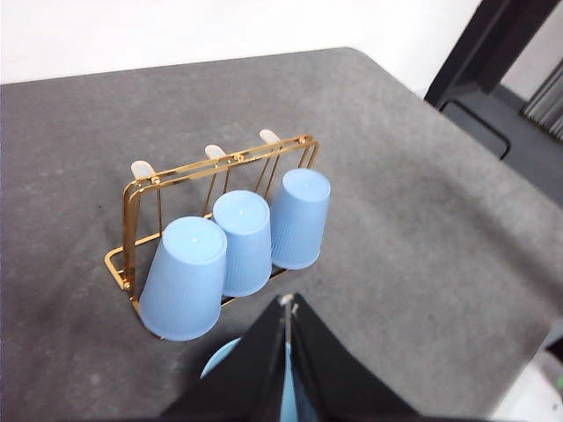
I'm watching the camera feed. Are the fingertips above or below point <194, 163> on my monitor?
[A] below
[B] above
A
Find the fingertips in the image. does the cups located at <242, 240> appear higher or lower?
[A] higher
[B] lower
A
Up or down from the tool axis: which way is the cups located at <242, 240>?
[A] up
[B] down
B
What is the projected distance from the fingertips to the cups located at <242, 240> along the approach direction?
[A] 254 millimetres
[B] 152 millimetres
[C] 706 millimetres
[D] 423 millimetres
A
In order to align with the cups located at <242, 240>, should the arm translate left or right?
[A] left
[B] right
A
